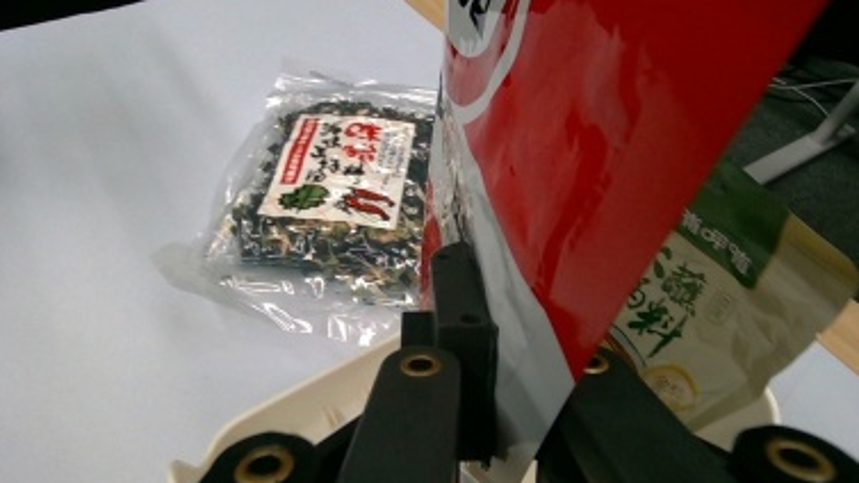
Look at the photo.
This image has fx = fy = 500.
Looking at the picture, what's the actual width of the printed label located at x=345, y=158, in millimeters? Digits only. 98
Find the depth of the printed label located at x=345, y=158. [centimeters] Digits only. 39.0
